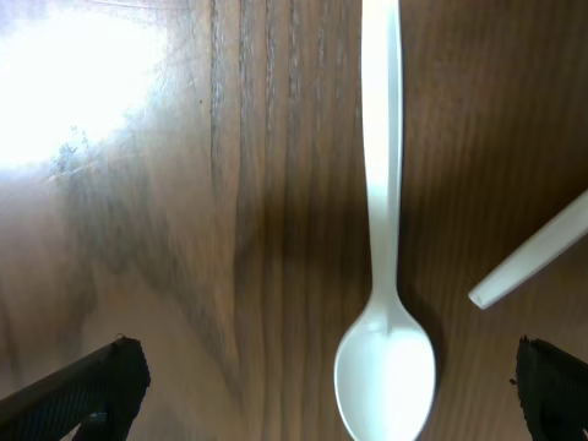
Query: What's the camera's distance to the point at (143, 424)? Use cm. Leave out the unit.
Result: 16.8
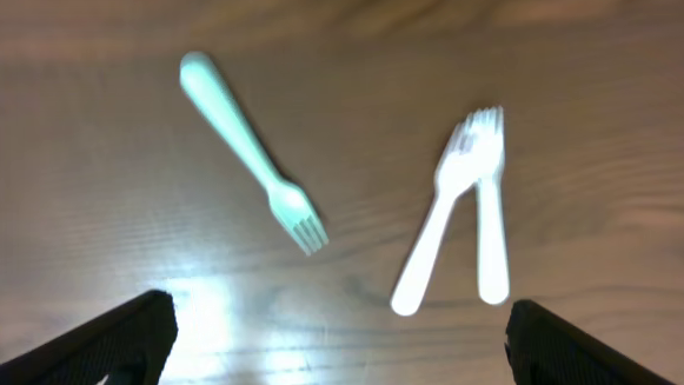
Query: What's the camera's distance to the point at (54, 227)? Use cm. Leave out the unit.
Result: 26.4
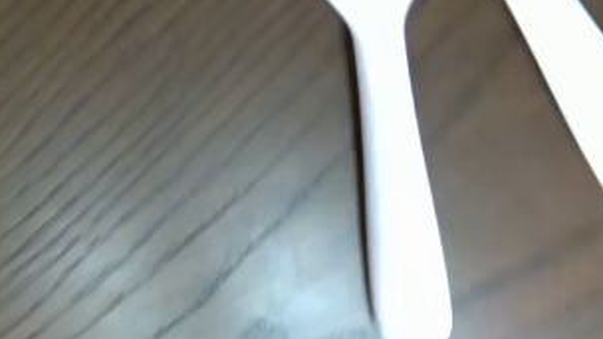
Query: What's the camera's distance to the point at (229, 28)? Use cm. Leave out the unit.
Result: 16.2
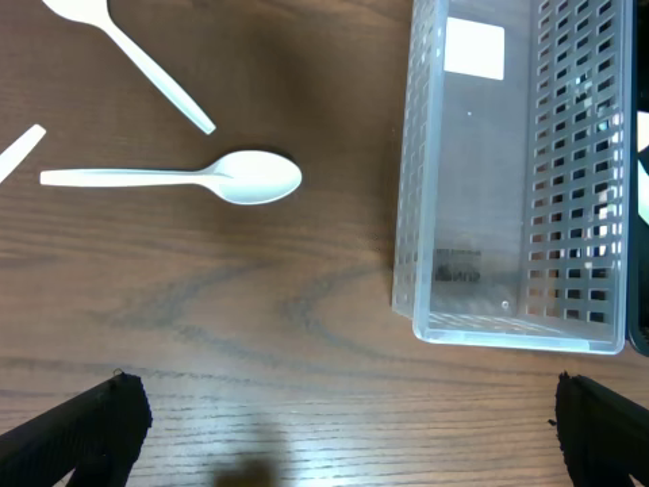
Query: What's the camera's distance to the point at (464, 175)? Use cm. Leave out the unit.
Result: 33.4
